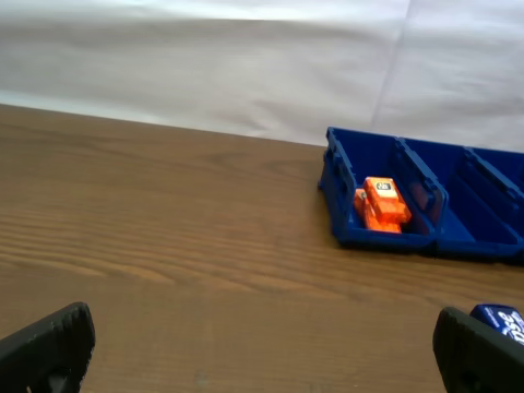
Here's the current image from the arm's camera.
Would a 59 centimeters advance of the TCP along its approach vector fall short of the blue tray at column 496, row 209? No.
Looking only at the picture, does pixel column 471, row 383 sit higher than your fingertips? No.
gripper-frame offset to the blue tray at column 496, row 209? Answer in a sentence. Go 26.1 centimeters to the right, 12.2 centimeters down and 30.8 centimeters forward.
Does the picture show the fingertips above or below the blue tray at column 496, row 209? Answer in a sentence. The fingertips appear below the blue tray at column 496, row 209 in the picture.
